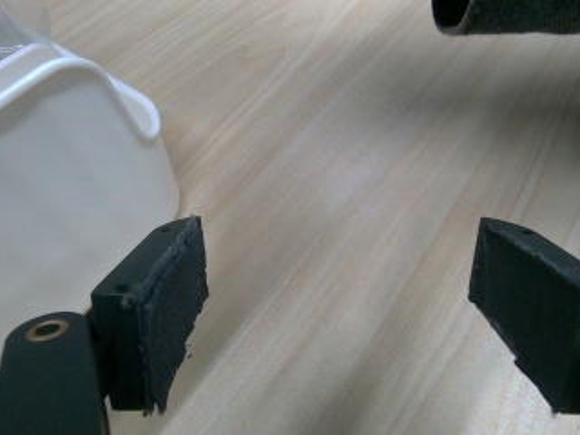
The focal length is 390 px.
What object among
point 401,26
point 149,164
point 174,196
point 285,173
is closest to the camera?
point 149,164

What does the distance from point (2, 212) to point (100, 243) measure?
3.6cm

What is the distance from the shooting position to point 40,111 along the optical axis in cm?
9.5

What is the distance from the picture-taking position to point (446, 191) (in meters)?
0.17

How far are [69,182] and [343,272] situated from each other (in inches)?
3.98

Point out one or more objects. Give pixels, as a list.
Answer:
- sleeve [555,19]

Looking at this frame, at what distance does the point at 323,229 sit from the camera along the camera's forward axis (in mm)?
169

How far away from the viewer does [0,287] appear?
113 mm

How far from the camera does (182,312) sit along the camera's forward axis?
8.1cm

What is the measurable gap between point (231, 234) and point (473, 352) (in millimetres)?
106

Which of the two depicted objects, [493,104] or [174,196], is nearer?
[174,196]

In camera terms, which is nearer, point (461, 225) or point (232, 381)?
point (232, 381)

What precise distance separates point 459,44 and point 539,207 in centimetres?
11.6

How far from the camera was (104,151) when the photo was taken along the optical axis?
0.12m

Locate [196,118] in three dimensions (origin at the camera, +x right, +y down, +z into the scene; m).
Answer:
(-0.049, -0.052, 0.209)

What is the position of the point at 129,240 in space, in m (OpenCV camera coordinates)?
(-0.059, 0.008, 0.147)

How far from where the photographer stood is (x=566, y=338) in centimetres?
6.8

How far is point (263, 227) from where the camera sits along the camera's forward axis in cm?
17.2
